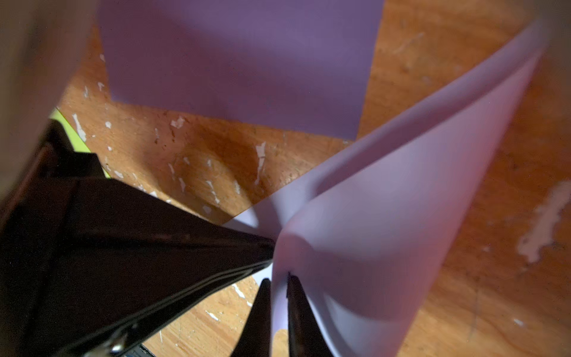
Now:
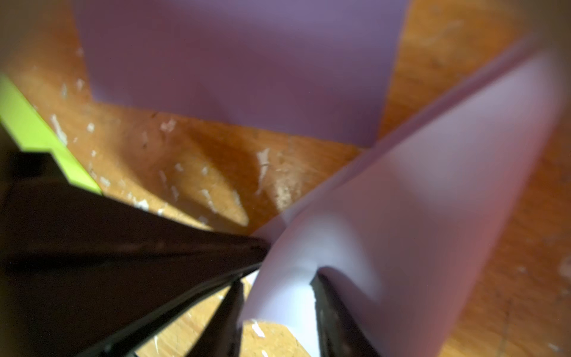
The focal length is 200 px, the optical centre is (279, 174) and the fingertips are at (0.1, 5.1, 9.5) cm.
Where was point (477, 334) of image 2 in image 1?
[452, 311]
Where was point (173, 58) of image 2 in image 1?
[185, 65]
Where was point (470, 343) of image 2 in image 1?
[446, 320]
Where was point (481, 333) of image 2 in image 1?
[455, 310]
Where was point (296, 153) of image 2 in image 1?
[289, 146]
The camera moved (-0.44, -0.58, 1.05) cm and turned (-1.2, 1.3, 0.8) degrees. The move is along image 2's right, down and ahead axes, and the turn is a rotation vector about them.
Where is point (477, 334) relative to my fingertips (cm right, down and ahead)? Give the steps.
Match in image 1: (452, 311)
Lens distortion: small
With the camera's turn undone = (452, 311) rotated by (1.2, -1.3, -0.8) degrees = (444, 300)
Disparity in y = 300 - 334 = -34 px
Pixels from centre = 300 - 174 = 126 px
Depth = (focal length · move down - pixels from centre · move ahead) / disparity = (200 · (-0.58) - 126 · 1.05) / (-34) = (-116 - 132.3) / (-34) = -248.3 / (-34) = 7.3 cm
Right of the camera ≈ 7.2 cm
Down from the camera ≈ 5.4 cm
Offset = (right, down, depth) - fingertips = (7.2, 5.4, 7.3) - (0.1, 5.1, 9.5) = (7.1, 0.3, -2.2) cm
Would closing now pinch that exact spot? no
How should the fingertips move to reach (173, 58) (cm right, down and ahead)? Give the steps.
Match in image 1: (185, 65)
Lens distortion: small
With the camera's turn undone = (185, 65) rotated by (1.2, -1.3, -0.8) degrees = (177, 60)
Disparity in x = 177 - 173 = 4 px, too small to triangulate
Depth by eye ≈ 8.5 cm
Right of the camera ≈ -4.5 cm
Down from the camera ≈ -4.6 cm
Offset = (right, down, depth) - fingertips = (-4.5, -4.6, 8.5) - (0.1, 5.1, 9.5) = (-4.6, -9.7, -1.0) cm
Would closing now pinch that exact spot? no
